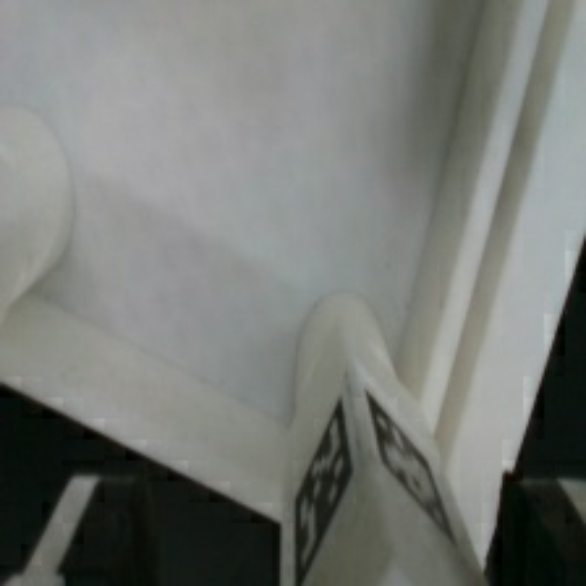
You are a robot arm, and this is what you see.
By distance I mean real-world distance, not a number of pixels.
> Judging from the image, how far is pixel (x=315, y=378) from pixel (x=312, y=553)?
1.6 in
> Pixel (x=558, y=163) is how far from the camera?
4.5 in
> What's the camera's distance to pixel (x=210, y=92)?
5.4 in
